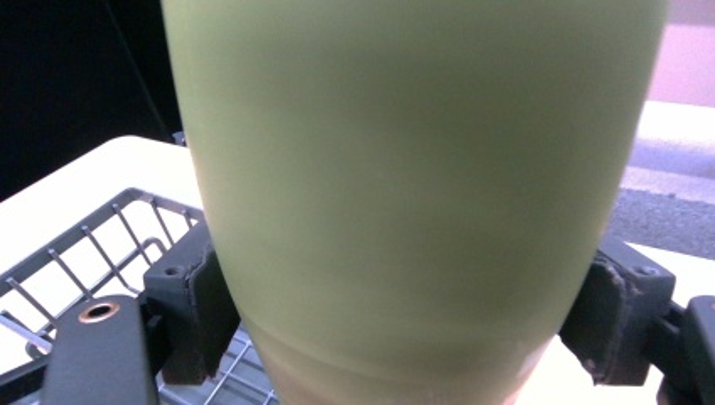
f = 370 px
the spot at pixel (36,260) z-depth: 18.6cm.
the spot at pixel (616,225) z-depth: 127.1cm.
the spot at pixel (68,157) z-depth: 104.2cm.
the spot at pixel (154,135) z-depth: 130.6cm.
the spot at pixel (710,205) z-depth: 132.0cm.
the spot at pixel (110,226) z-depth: 35.6cm.
